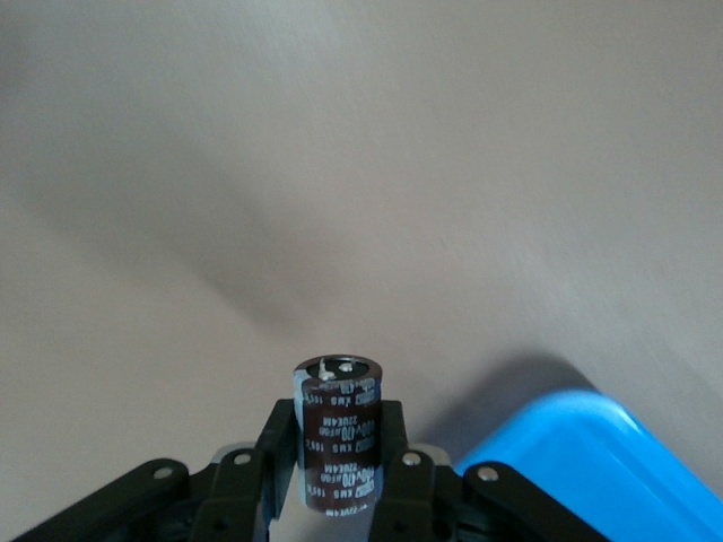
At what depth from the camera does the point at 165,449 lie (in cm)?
27.1

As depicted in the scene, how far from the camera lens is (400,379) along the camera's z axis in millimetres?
253

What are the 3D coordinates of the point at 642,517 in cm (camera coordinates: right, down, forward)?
(16.8, 14.6, 26.3)

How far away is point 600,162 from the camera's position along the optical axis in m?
0.22

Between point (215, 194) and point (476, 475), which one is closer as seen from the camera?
point (476, 475)

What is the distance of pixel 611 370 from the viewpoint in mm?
246

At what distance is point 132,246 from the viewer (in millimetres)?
244

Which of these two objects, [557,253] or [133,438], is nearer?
[557,253]

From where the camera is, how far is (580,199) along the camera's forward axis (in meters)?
0.23

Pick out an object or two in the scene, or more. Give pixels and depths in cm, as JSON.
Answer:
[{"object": "electrolytic capacitor", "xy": [337, 435], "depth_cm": 14.3}]

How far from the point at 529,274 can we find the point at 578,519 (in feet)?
0.52

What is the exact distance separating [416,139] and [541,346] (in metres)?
0.13

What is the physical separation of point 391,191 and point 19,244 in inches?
8.38

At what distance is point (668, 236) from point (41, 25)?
342 millimetres

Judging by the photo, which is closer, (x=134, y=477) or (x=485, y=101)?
(x=134, y=477)

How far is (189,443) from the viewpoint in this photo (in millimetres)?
269

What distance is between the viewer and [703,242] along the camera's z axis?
0.751 ft

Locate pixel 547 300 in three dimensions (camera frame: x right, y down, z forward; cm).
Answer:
(10.0, 1.4, 23.9)
